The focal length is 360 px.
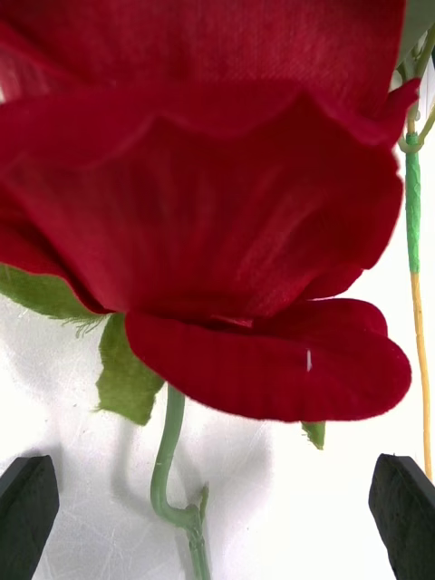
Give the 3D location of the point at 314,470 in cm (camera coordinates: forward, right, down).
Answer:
(14.0, 3.9, 7.2)

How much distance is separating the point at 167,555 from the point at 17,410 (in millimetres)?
74

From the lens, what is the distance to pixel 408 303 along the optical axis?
143mm

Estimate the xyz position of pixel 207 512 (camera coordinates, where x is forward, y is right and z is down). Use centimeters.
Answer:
(12.5, -0.3, 7.9)

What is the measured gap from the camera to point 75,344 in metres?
0.100

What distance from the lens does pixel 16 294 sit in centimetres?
8.9

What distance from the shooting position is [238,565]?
0.134 m

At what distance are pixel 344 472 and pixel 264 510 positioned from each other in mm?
38

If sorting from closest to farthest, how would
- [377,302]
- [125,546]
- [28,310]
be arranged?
1. [28,310]
2. [125,546]
3. [377,302]

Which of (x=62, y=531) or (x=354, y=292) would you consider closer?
(x=62, y=531)

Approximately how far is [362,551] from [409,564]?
0.094 metres

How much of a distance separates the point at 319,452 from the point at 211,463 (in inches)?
1.79

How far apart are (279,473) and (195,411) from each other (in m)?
0.046

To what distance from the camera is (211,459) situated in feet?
0.401

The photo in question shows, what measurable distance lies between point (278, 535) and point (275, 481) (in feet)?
0.082

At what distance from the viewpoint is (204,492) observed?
4.85 inches

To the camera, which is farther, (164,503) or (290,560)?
(290,560)

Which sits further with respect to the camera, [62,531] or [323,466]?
[323,466]

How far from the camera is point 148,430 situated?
0.367 ft

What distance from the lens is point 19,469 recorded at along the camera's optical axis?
0.304 feet

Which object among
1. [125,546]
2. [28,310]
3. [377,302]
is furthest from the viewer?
[377,302]

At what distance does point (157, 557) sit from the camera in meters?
0.121

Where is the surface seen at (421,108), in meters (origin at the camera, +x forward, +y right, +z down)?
(0.129, 0.075, -0.067)
